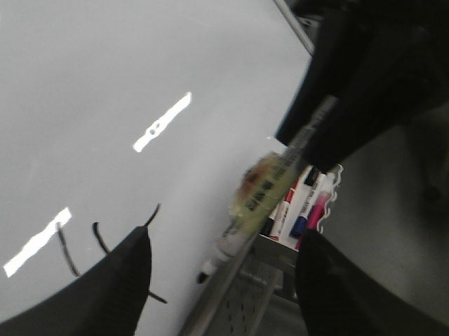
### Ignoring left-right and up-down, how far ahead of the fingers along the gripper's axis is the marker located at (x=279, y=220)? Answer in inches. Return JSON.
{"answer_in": 14.1}

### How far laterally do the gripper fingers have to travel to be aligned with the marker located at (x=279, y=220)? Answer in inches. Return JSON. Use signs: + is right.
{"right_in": 3.5}

